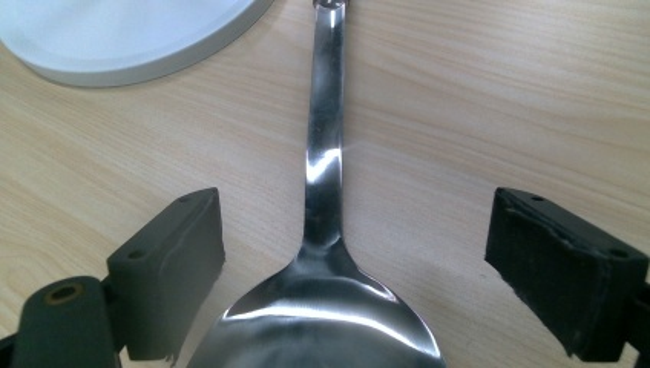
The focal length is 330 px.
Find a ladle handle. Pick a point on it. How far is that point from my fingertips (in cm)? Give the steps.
Where the fingertips would meet: at (350, 203), depth ≈ 11.2 cm
Ladle handle: at (324, 195), depth ≈ 15.2 cm
Forward = object depth − fingertip depth = 15.2 − 11.2 = 4.0 cm
Right of the fingertips ≈ -0.9 cm
Down from the fingertips ≈ -0.1 cm
Distance = √(forward² + right² + down²) = √(4.0² + (-0.9)² + (-0.1)²) = 4.1 cm
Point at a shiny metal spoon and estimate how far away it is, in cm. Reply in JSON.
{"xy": [319, 318], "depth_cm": 10.6}
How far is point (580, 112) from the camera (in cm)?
16.1
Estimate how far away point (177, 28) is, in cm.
19.8
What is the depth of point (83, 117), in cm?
19.2
